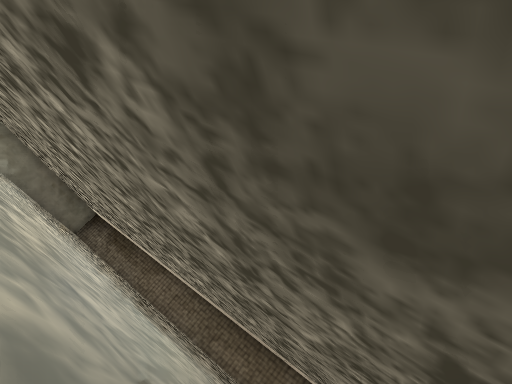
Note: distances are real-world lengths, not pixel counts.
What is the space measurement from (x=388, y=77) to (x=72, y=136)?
19.91 inches

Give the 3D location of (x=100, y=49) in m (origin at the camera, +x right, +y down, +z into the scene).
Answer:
(-0.093, -0.085, 0.218)

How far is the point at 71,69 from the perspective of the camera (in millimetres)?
284

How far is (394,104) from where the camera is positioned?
4.22 inches

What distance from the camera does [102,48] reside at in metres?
0.215

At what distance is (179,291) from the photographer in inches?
48.68

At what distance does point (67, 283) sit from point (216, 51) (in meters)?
0.237

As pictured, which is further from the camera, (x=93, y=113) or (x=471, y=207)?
(x=93, y=113)

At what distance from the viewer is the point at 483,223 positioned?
0.120m

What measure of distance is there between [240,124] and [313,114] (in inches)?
1.98

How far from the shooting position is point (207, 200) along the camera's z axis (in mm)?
311

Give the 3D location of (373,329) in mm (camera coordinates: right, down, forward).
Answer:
(90, 105, 279)

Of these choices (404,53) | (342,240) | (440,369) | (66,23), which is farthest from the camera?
(440,369)

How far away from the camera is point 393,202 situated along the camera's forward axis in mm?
143

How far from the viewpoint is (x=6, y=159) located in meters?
1.253

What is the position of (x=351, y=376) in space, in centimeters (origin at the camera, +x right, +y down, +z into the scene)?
(12.9, 25.0, 49.5)

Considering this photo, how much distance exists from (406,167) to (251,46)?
0.224 ft

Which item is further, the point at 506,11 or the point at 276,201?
the point at 276,201

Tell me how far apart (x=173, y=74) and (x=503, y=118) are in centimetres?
14.3

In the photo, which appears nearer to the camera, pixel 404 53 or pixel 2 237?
pixel 404 53

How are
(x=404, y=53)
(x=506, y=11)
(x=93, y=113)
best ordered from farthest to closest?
1. (x=93, y=113)
2. (x=404, y=53)
3. (x=506, y=11)

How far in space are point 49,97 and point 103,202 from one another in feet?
1.938

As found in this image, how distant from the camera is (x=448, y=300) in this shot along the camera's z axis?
6.78 inches
